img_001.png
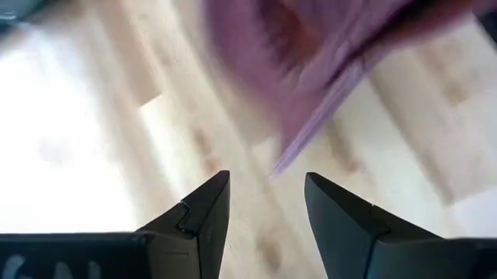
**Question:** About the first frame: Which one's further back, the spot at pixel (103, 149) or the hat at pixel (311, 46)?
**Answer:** The spot at pixel (103, 149).

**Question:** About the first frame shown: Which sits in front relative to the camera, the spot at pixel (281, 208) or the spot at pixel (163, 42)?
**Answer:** The spot at pixel (281, 208).

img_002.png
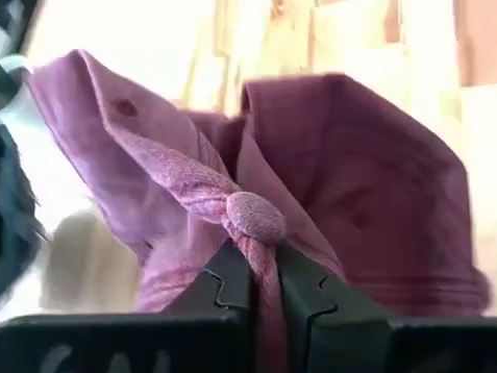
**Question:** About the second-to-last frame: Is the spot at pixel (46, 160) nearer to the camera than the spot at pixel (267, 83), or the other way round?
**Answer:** The spot at pixel (267, 83).

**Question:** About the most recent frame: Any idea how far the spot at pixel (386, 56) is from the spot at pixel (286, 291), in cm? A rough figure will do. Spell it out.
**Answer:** Thirty-two centimetres.

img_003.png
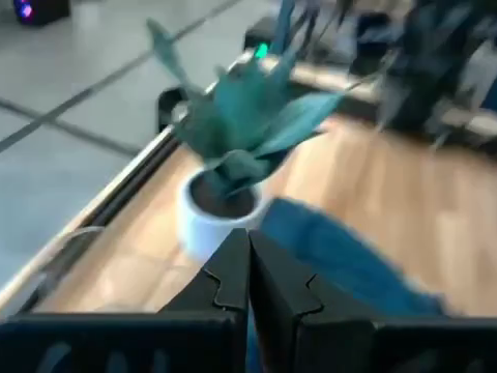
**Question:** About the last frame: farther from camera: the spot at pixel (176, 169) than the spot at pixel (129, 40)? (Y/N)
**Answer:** N.

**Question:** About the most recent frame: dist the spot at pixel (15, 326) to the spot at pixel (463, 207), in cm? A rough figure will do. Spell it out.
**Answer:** Fifty-nine centimetres.

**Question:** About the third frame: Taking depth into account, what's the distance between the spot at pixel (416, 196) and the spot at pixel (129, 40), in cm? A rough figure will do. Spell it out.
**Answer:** Two hundred eighty-eight centimetres.

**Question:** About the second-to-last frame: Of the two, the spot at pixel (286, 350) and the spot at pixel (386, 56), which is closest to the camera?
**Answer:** The spot at pixel (286, 350).

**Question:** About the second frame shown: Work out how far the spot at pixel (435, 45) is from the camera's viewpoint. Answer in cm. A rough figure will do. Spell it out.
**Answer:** Thirty-two centimetres.

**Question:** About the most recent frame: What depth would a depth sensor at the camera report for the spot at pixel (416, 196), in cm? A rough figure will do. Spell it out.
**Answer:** Fifty-two centimetres.

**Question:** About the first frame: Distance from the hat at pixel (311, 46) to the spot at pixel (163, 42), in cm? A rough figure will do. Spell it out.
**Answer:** Sixteen centimetres.

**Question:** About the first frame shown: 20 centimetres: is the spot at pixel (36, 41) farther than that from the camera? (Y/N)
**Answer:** Y.

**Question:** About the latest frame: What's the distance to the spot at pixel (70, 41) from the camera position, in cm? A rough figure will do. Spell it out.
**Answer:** Two hundred sixty-five centimetres.

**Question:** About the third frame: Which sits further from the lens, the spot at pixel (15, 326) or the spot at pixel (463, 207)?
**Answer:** The spot at pixel (463, 207).

